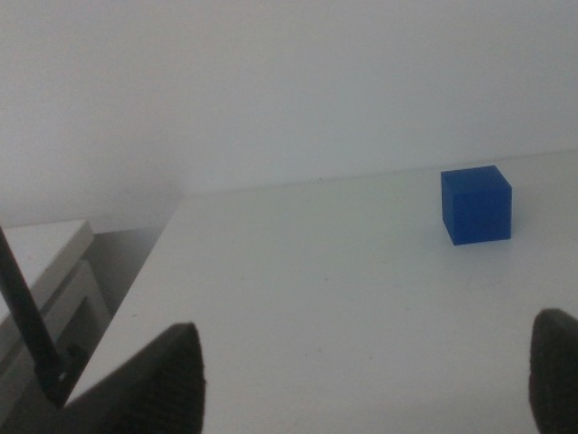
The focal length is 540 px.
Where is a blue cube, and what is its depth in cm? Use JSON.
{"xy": [477, 194], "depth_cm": 46.0}
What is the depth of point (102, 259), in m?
0.71
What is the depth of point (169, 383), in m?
0.10
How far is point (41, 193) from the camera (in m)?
0.66
